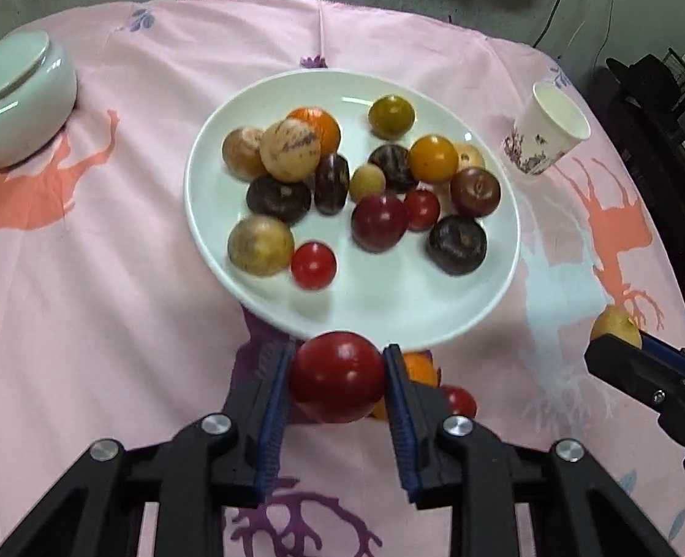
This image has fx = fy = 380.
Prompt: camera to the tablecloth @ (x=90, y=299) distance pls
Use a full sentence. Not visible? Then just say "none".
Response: The range from the camera to the tablecloth @ (x=90, y=299) is 20.9 cm.

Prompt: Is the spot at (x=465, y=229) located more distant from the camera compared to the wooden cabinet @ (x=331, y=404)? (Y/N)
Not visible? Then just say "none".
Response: none

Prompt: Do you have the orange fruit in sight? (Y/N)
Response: Y.

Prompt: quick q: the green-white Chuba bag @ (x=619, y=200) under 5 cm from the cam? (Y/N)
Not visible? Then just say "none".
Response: none

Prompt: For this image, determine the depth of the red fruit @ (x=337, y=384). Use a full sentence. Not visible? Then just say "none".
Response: The distance between the lens and the red fruit @ (x=337, y=384) is 10.5 cm.

